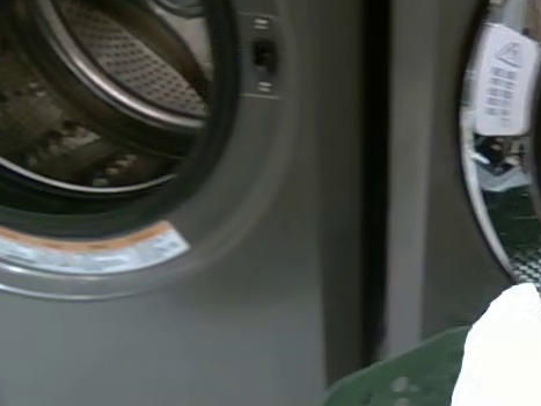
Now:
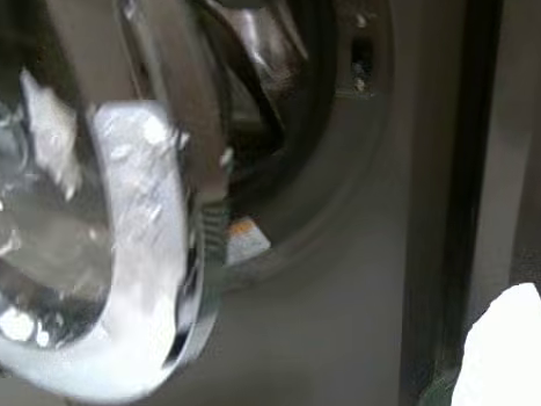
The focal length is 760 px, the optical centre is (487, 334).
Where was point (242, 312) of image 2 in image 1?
[163, 314]
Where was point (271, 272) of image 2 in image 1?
[188, 273]
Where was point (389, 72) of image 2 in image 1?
[288, 73]
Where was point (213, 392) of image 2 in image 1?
[142, 394]
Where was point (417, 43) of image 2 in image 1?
[312, 43]
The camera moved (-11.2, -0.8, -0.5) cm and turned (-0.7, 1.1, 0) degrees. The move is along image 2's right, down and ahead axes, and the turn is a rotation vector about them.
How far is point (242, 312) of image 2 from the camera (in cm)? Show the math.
Match in image 1: (163, 314)
Lens distortion: small
Without the rotation = (163, 314) rotated by (0.7, -1.1, 0) degrees = (145, 304)
Disparity in x = 145 - 242 = -97 px
Pixels from centre = 145 - 487 = -342 px
Depth = (focal length * move right - pixels from centre * move ahead) / disparity = (760 * (-11.2) - (-342) * (-0.5)) / (-97) = (-8512 - 171) / (-97) = -8683 / (-97) = 89.5 cm
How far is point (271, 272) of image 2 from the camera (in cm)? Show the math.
Match in image 1: (188, 273)
Lens distortion: small
Without the rotation = (188, 273) rotated by (0.7, -1.1, 0) degrees = (171, 263)
Disparity in x = 171 - 271 = -100 px
Pixels from centre = 171 - 487 = -316 px
Depth = (focal length * move right - pixels from centre * move ahead) / disparity = (760 * (-11.2) - (-316) * (-0.5)) / (-100) = (-8512 - 158) / (-100) = -8670 / (-100) = 86.7 cm
